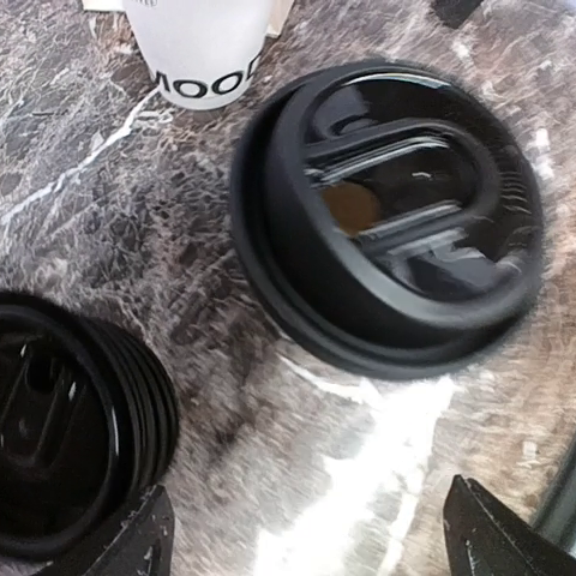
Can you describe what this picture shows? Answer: A close view from above of black plastic cup lids, some of them stacked, and a white cup with dark lettering on a marbled surface, with dark gripper fingers at the bottom edge.
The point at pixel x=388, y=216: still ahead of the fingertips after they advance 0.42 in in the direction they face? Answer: Yep
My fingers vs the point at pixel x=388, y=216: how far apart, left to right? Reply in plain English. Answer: Close to 0.6 in to the right.
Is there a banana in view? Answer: No, there isn't.
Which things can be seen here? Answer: Black plastic lids, a white cup with dark lettering, gripper fingers and a marbled surface.
